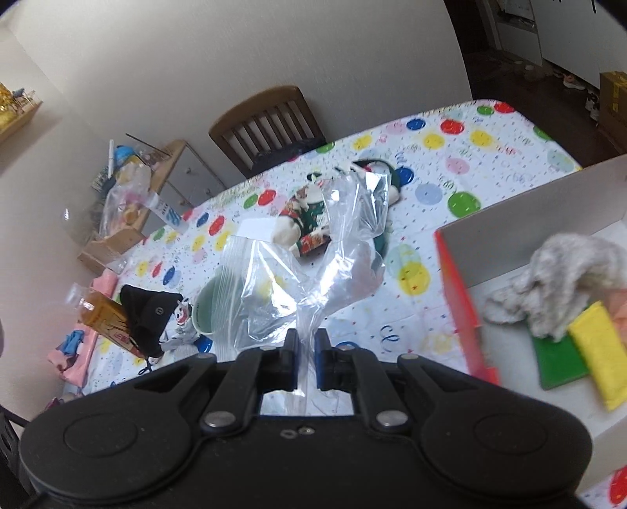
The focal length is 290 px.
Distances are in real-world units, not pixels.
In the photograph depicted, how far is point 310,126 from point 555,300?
1.11m

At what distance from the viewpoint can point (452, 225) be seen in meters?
0.21

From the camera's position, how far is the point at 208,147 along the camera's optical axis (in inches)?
48.26

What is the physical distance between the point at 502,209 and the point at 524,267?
104 millimetres

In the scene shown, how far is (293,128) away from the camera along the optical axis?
1.16 meters

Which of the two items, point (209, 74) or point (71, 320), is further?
point (209, 74)

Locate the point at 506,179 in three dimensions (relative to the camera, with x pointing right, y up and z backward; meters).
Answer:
(0.277, 0.122, -0.324)

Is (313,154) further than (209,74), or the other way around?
(209,74)

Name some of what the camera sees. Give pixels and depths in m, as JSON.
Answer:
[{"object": "spotted desk", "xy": [450, 156], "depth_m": 0.397}]

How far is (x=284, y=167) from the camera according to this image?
1.981 ft

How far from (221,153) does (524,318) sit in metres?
1.34

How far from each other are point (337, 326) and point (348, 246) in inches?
8.30

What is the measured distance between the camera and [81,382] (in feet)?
1.80

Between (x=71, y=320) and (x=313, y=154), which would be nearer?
(x=313, y=154)

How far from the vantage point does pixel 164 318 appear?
0.46 m

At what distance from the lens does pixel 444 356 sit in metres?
0.26

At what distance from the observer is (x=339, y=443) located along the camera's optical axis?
0.05 metres

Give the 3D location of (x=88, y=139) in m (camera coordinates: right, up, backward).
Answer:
(-1.038, 0.604, -0.997)
